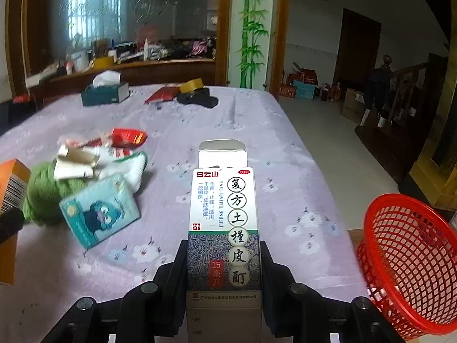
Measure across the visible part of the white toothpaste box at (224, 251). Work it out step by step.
Physical size ≈ 3.3 cm
Edges: (188, 251), (259, 251)
Apparent size = 259 - 188 = 71 px
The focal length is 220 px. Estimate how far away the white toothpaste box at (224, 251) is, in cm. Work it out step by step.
Distance = focal length * physical size / apparent size = 220 * 3.3 / 71 = 10.2 cm
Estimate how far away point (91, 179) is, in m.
0.217
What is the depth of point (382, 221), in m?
0.251
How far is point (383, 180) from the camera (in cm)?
171.1
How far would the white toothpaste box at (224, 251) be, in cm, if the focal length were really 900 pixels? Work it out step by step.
Distance = focal length * physical size / apparent size = 900 * 3.3 / 71 = 41.8 cm
